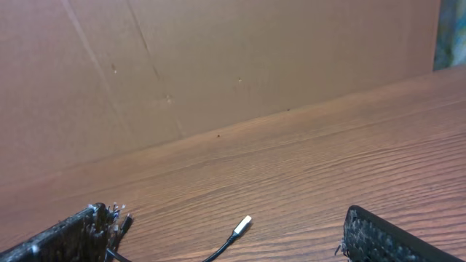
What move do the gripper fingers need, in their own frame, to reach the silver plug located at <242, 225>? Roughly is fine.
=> 2 cm to the right, 18 cm down, 17 cm forward.
